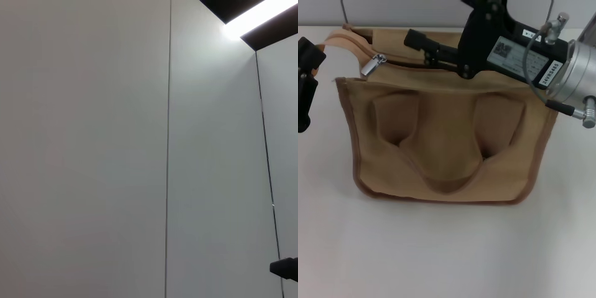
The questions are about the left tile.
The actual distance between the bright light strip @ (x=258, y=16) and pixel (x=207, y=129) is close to 218.4cm.
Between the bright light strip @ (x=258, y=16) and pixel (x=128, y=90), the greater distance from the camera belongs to the bright light strip @ (x=258, y=16).
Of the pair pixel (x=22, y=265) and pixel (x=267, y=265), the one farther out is pixel (x=267, y=265).
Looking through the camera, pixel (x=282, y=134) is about 105.0cm away.
